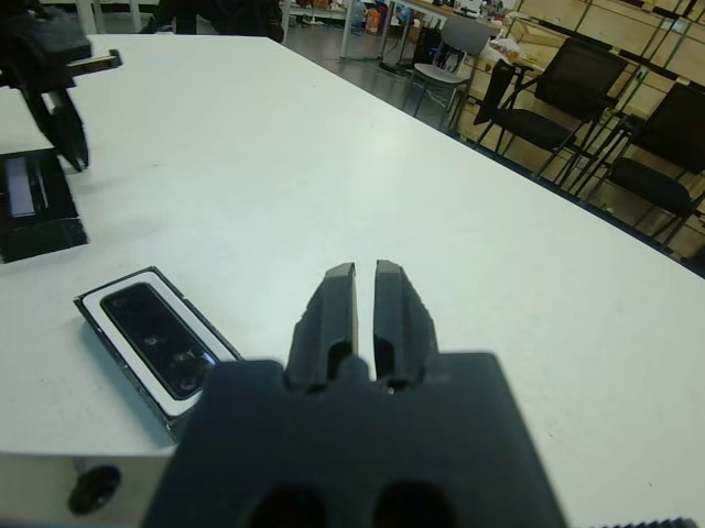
Operator: When you look at this picture and think about how far things are from the camera, which would you say is nearer, the surface at x=652, y=90 or the surface at x=198, y=344?
Robot: surface at x=198, y=344
Operator: Which is nearest the camera out of the surface at x=302, y=208 and the surface at x=389, y=51?
Robot: surface at x=302, y=208
Operator: does the surface at x=585, y=73 exceed 70cm in distance from the camera
True or false?
Robot: True
Operator: Which sits in front relative to the camera, the surface at x=39, y=295 or the surface at x=399, y=69?
Robot: surface at x=39, y=295
Operator: For the log: distance between the surface at x=399, y=69 and the surface at x=652, y=90, in cm? No need to be exact.
Robot: 210
Operator: How far do you reckon the surface at x=198, y=344 is from the surface at x=39, y=295, in cm? No need to be exact.
Robot: 12
Operator: From the surface at x=585, y=73, how far is the surface at x=389, y=51, in cm? No need to be exact.
Robot: 232
